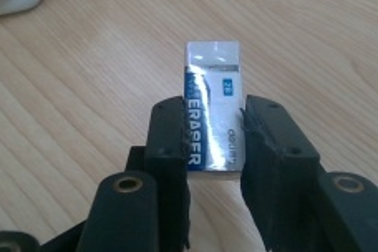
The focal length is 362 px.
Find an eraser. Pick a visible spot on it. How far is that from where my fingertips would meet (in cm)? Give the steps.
Where the fingertips would meet: at (211, 126), depth ~ 11.2 cm
Eraser: at (214, 106), depth ~ 9.6 cm
Ahead = object depth - fingertip depth = 9.6 - 11.2 = -1.6 cm
Right of the fingertips ~ -0.1 cm
Down from the fingertips ~ -0.6 cm
Straight-line distance = sqrt(ahead**2 + right**2 + down**2) = sqrt((-1.6)**2 + (-0.1)**2 + (-0.6)**2) = 1.7 cm
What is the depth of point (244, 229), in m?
0.140
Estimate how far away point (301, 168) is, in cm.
7.1
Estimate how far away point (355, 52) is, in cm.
17.3
